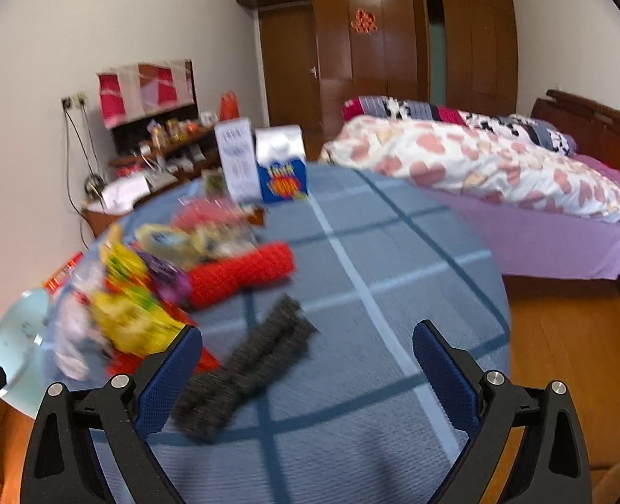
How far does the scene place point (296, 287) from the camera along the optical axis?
10.13 inches

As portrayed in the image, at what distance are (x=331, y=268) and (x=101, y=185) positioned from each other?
1.55 metres

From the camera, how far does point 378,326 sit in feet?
0.68

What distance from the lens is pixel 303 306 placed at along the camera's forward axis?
23.7 centimetres

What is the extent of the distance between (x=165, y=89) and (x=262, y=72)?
99.88 inches

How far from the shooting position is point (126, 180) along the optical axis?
3.376ft

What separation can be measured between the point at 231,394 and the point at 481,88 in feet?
12.69

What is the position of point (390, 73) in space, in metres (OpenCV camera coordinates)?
(0.990, -2.173, 2.594)

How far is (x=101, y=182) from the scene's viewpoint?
1.19 m

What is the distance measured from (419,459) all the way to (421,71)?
3483 millimetres

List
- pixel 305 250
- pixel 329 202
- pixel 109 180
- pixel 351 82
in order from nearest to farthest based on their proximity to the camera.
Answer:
pixel 305 250, pixel 329 202, pixel 109 180, pixel 351 82

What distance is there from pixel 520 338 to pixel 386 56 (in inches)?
125.51

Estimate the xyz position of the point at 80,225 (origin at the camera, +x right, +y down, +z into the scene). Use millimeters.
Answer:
(-1313, -153, 1093)

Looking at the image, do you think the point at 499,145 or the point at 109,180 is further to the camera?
the point at 109,180

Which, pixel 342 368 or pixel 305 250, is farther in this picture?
pixel 305 250

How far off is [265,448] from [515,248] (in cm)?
103.6

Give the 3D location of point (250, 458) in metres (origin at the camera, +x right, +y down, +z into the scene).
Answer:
(-0.035, 0.126, 0.122)

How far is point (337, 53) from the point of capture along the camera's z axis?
8.436 feet

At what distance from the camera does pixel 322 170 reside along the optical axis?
0.50 meters

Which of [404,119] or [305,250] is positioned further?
[404,119]

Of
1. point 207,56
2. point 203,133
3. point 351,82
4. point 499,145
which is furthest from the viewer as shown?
point 351,82

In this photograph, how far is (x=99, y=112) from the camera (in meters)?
1.04

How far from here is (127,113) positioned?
3.703ft
